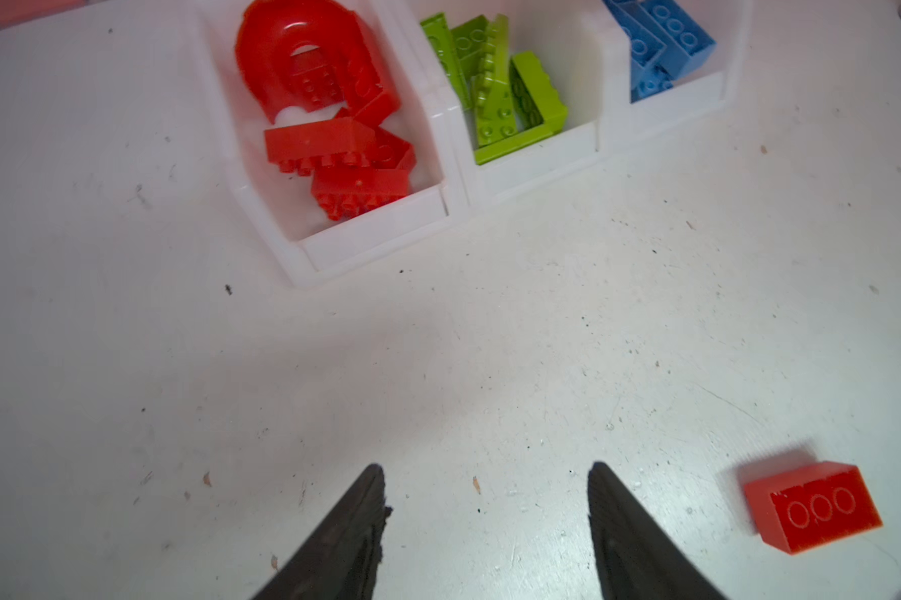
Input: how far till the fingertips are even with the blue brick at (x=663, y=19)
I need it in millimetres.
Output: 273 millimetres
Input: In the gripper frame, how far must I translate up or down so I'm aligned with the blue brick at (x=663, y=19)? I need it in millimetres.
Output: 149 millimetres up
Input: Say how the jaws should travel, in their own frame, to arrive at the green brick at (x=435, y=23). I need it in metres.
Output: 0.036 metres left, then 0.144 metres up, then 0.259 metres forward
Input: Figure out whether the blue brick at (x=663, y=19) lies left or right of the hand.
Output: right
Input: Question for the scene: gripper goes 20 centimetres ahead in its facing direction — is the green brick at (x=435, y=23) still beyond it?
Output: yep
